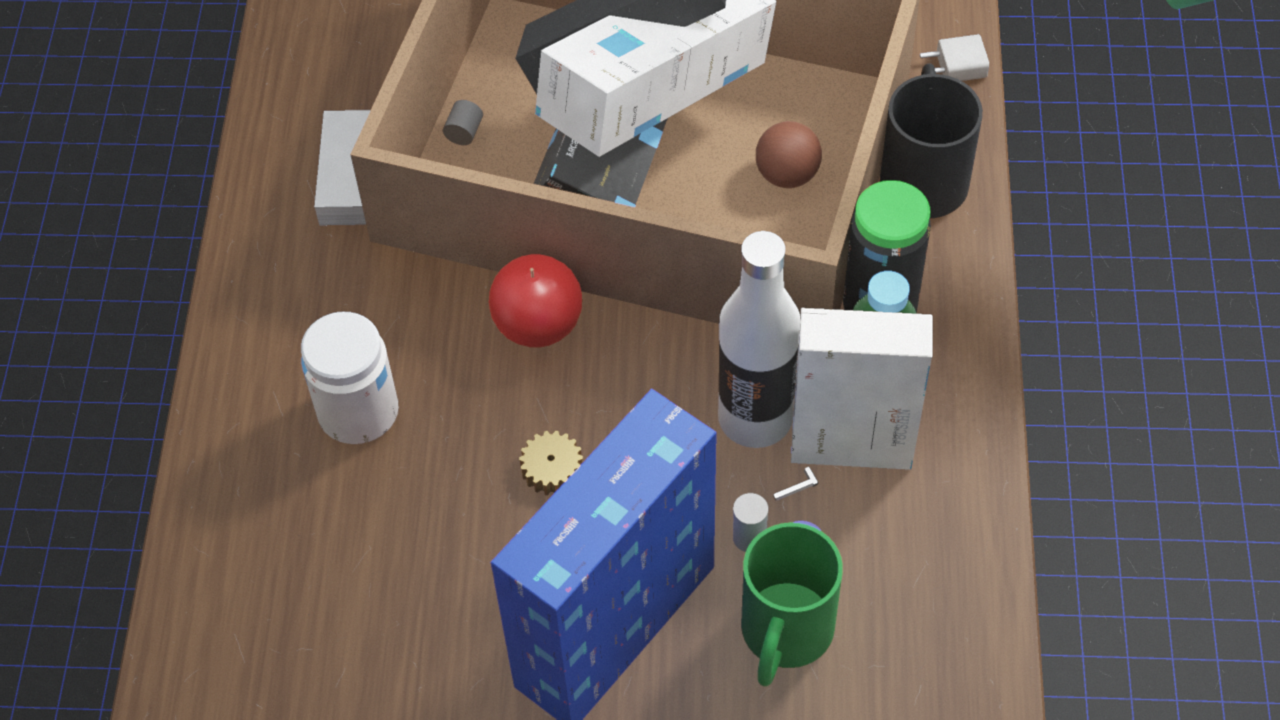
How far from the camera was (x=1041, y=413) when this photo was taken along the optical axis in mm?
2525

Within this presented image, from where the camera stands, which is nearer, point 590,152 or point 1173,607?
point 590,152

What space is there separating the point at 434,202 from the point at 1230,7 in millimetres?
1586

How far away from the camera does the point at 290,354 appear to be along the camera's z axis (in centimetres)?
169.6

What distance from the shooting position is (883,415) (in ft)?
5.111

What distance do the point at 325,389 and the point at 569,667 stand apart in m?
0.310

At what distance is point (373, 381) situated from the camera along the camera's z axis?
5.194ft

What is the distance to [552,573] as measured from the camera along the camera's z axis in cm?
135.3

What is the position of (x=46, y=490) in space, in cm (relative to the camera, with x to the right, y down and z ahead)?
(-71.8, 15.8, 249.9)

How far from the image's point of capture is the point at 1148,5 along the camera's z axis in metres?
2.870

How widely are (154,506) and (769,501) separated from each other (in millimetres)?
483

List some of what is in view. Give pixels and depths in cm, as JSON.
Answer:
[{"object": "gear", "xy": [549, 461], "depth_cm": 161.7}, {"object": "hex key", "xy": [798, 487], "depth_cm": 161.3}]

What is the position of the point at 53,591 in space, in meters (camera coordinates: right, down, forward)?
(-0.689, 0.272, 2.427)

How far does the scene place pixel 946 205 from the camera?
1.743 meters

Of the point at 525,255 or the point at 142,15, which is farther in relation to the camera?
the point at 142,15

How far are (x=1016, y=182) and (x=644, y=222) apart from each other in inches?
47.70

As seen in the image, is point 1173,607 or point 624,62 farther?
point 1173,607

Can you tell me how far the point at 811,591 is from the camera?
5.140ft
